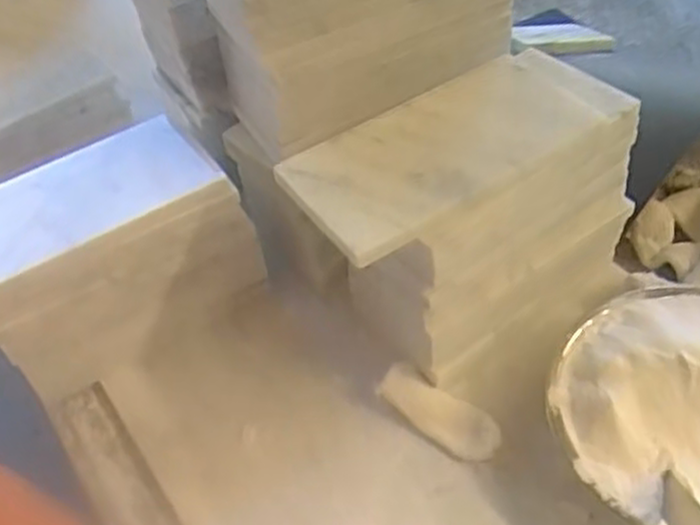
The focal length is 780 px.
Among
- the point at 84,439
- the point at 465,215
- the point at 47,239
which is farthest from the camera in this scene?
the point at 84,439

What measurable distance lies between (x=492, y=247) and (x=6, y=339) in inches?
10.35

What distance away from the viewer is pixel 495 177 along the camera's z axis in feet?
1.240

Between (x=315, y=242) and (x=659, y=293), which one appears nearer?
(x=659, y=293)

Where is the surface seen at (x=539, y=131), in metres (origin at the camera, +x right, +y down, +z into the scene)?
(0.095, -0.065, 0.391)

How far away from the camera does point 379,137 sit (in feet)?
1.318

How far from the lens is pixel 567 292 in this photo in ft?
1.572

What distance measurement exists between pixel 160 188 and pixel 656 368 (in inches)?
10.89

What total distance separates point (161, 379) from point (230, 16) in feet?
0.726

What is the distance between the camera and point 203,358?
49.0cm

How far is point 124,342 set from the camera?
46.7 centimetres

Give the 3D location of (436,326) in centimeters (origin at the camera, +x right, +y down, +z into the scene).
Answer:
(4.5, 3.3, 40.9)

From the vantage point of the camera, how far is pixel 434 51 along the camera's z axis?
0.445 metres

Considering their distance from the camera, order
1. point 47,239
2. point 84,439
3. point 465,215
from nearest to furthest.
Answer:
point 465,215
point 47,239
point 84,439

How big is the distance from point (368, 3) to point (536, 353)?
0.771ft

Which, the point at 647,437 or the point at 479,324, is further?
the point at 479,324

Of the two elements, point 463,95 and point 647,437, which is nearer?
point 647,437

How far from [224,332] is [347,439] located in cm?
11.9

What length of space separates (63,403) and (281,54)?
250mm

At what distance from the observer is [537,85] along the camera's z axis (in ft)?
1.350

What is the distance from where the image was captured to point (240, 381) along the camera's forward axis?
1.558 feet

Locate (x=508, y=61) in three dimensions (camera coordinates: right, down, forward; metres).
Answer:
(0.086, -0.109, 0.427)

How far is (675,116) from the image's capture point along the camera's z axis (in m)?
0.462
